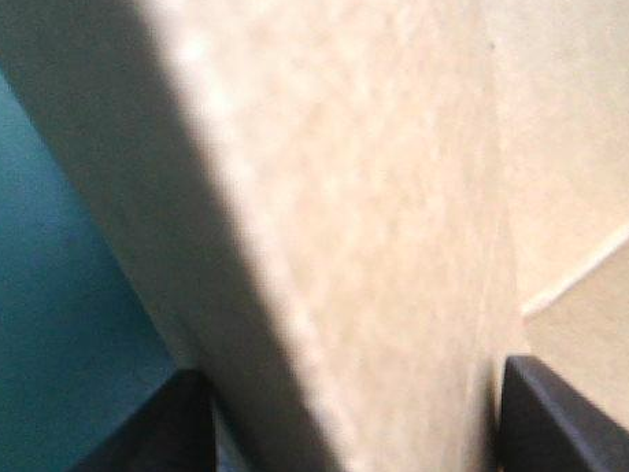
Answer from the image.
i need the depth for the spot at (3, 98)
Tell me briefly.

From the lens, the spot at (3, 98) is about 221 mm away.

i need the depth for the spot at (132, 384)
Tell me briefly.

From the lens, the spot at (132, 384) is about 232 mm away.

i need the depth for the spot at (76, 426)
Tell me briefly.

From the lens, the spot at (76, 426) is about 228 mm away.

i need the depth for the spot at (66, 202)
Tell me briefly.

From the lens, the spot at (66, 202) is about 226 mm away.

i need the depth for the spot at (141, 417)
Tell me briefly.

From the lens, the spot at (141, 417) is about 98 mm away.

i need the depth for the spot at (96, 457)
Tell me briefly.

From the lens, the spot at (96, 457) is about 89 mm away.

